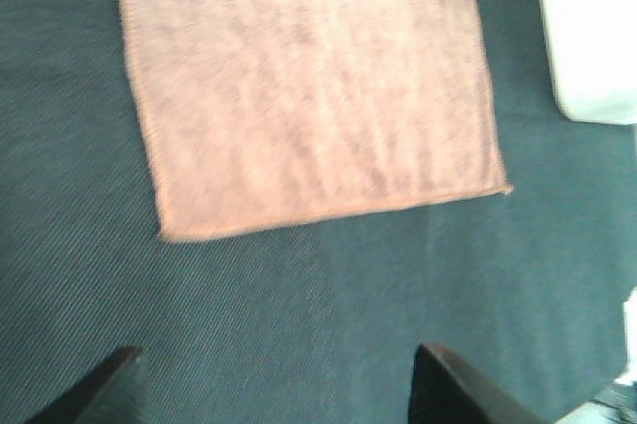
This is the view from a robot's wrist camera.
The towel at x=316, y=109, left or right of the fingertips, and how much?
right 1.1 in
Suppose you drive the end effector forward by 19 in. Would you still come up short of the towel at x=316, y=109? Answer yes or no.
no
